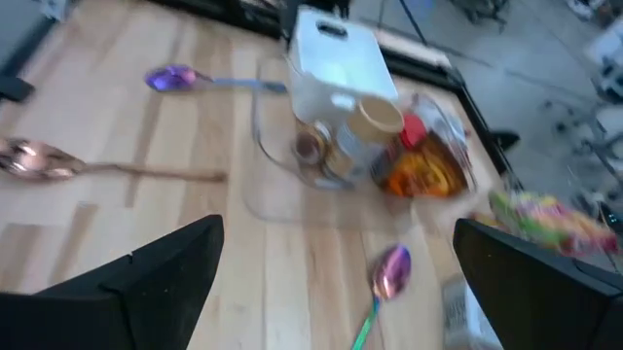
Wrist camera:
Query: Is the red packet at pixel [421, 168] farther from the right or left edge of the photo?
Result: Left.
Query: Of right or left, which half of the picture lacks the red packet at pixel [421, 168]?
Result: Left.
